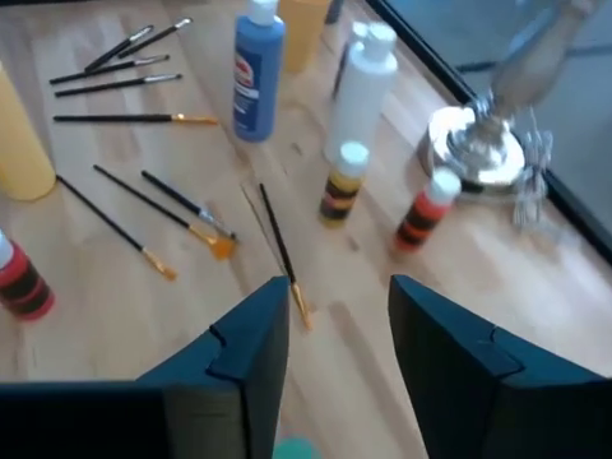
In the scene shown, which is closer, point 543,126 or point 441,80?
point 441,80

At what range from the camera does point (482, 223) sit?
0.48 metres

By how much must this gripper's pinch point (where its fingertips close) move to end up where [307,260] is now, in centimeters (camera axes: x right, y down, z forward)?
(-0.9, 1.3, 30.9)

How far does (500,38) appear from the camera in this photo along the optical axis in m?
2.48

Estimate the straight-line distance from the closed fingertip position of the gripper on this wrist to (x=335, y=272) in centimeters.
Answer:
30.9

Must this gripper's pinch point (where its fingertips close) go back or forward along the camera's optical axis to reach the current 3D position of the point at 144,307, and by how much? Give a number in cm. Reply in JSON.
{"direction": "forward", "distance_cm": 25.6}

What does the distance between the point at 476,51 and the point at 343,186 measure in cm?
239.4

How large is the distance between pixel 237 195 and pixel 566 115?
7.479 ft

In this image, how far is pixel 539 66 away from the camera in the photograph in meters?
0.40

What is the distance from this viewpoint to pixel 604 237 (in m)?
0.48

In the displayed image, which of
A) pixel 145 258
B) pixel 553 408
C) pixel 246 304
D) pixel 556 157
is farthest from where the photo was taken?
pixel 556 157

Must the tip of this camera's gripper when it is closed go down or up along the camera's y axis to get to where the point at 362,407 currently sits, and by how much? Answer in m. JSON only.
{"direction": "down", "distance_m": 0.131}

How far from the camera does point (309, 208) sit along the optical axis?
45.7 centimetres

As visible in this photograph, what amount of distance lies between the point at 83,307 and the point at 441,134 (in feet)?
1.41

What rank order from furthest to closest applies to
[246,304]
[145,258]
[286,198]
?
[286,198] → [145,258] → [246,304]

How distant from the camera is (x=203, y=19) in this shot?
0.63 meters

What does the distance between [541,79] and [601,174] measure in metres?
1.89

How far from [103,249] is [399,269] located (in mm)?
290

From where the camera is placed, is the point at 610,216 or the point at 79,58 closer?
the point at 79,58

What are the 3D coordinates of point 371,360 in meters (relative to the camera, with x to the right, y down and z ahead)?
(0.059, 0.117, 0.371)

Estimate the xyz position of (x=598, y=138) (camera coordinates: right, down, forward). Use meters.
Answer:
(1.480, -0.461, 2.067)

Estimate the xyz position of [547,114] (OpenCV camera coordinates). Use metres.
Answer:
(1.246, -0.596, 2.113)

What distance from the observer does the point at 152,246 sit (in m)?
0.40

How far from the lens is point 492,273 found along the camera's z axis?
0.45 m

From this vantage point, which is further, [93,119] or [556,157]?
[556,157]

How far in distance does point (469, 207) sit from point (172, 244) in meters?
0.34

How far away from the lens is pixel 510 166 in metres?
0.49
